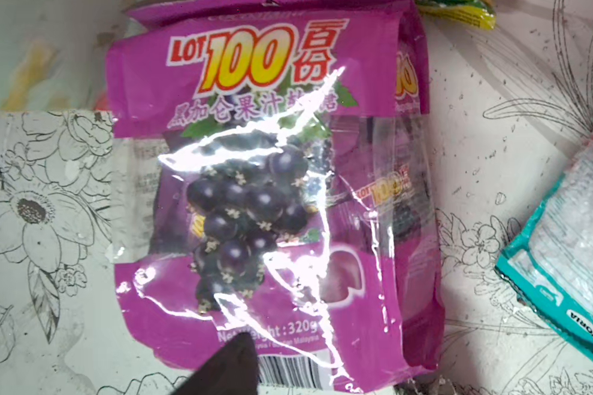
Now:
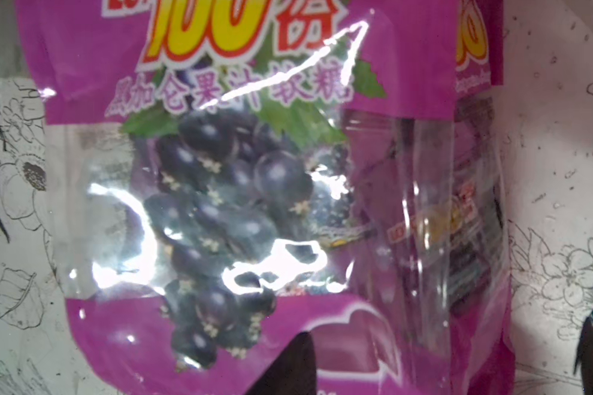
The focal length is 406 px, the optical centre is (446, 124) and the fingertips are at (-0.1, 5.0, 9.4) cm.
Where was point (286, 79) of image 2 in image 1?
[297, 99]
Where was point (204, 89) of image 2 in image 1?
[243, 106]
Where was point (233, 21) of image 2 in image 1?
[265, 66]
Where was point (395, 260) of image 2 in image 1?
[361, 215]
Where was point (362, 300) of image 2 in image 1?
[339, 244]
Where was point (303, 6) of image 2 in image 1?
[309, 57]
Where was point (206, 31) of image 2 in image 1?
[247, 72]
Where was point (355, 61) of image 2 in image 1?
[339, 87]
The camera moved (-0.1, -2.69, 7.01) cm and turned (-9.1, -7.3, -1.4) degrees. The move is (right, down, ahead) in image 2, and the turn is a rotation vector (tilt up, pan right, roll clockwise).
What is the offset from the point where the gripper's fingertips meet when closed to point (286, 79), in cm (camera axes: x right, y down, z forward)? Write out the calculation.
Same point in image 1: (297, 99)
Lens distortion: small
Without the rotation = (297, 99) rotated by (9.1, 7.3, 1.4) degrees = (352, 32)
Parallax in x = 352 - 286 = 66 px
Pixels from centre = 352 - 446 = -94 px
Depth = (focal length * move right - pixels from centre * move ahead) / parallax = (406 * (-0.1) - (-94) * 7.01) / 66 = (-40.6 - (-658.94)) / 66 = 618.34 / 66 = 9.4 cm
Right of the camera = (x - centre x) * depth / focal length = (286 - 446) * 9.4 / 406 = -3.7 cm
Down from the camera = (y - centre y) * depth / focal length = (79 - 124) * 9.4 / 406 = -1.0 cm
Offset = (right, down, depth) - fingertips = (-3.7, -1.0, 9.4) - (-0.1, 5.0, 9.4) = (-3.6, -6.0, 0.0) cm
Between the fingers? no
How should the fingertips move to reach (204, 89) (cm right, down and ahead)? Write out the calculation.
Same point in image 1: (243, 106)
Lens distortion: small
Without the rotation = (243, 106) rotated by (9.1, 7.3, 1.4) degrees = (302, 39)
Parallax in x = 302 - 204 = 98 px
Pixels from centre = 302 - 446 = -144 px
Depth = (focal length * move right - pixels from centre * move ahead) / parallax = (406 * (-0.1) - (-144) * 7.01) / 98 = (-40.6 - (-1009.44)) / 98 = 968.84 / 98 = 9.9 cm
Right of the camera = (x - centre x) * depth / focal length = (204 - 446) * 9.9 / 406 = -5.9 cm
Down from the camera = (y - centre y) * depth / focal length = (89 - 124) * 9.9 / 406 = -0.9 cm
Offset = (right, down, depth) - fingertips = (-5.9, -0.9, 9.9) - (-0.1, 5.0, 9.4) = (-5.8, -5.9, 0.5) cm
Between the fingers? no
